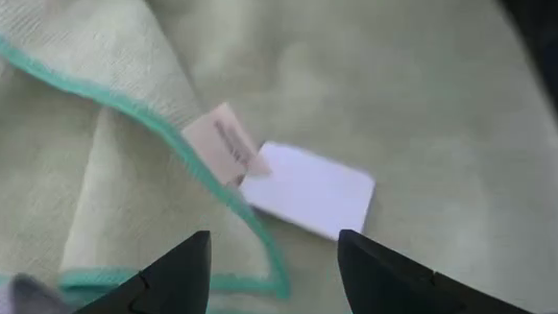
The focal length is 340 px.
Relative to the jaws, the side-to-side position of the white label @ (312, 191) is 2 centimeters to the right.
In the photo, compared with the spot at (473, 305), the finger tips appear higher.
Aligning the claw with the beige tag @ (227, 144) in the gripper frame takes 2 centimeters to the left and 2 centimeters up.
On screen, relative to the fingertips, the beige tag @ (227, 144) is higher.
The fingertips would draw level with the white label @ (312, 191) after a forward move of 4 centimeters.
